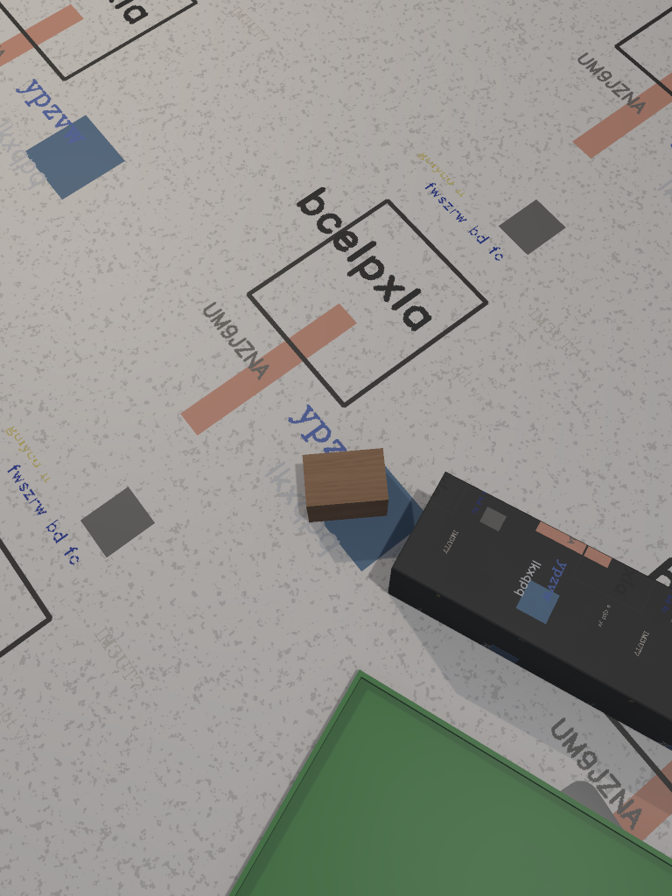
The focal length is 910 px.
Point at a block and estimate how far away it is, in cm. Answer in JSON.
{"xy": [346, 485], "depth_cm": 55.4}
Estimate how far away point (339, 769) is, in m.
0.525
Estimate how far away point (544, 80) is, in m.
0.704
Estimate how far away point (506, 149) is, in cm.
68.2
